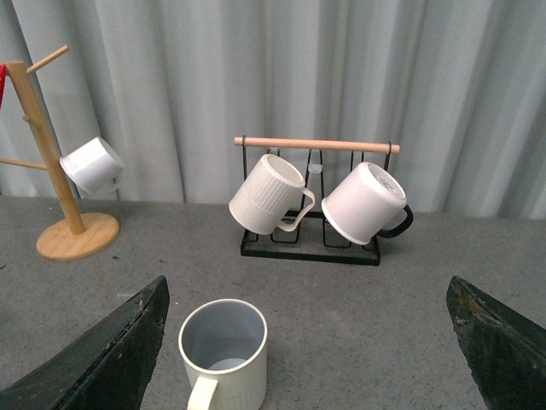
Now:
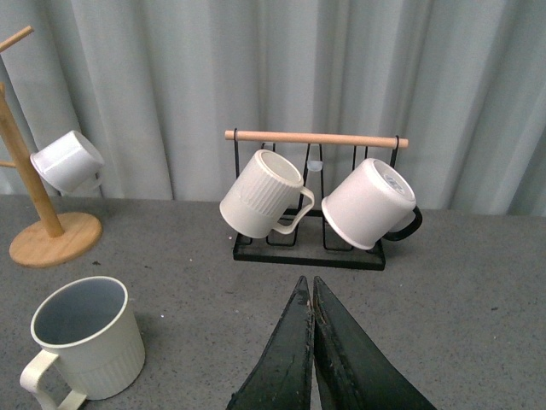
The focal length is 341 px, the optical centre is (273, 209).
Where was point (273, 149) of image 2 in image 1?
[278, 154]
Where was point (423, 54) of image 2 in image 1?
[415, 69]
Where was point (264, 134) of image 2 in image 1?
[270, 140]
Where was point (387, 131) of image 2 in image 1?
[383, 137]
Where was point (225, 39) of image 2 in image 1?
[235, 56]
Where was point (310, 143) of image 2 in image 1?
[311, 148]
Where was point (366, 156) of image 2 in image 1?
[362, 160]
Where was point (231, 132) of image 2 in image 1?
[240, 139]
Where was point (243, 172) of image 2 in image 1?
[250, 174]
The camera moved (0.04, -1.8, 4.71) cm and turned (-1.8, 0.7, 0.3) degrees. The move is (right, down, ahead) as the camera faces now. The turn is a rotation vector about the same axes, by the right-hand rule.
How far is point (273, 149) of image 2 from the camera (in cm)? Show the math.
In image 1: (278, 154)
Lens distortion: small
Corrected for the turn = (278, 154) rotated by (1.8, -0.7, -0.3) degrees = (274, 143)
Shift in y = 143 − 149 = -6 px, too small to triangulate
Estimated depth ≈ 50.4 cm
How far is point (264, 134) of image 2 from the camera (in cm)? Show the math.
In image 1: (270, 140)
Lens distortion: small
Corrected for the turn = (270, 140) rotated by (1.8, -0.7, -0.3) degrees = (265, 129)
Shift in y = 129 − 134 = -5 px, too small to triangulate
Estimated depth ≈ 46.9 cm
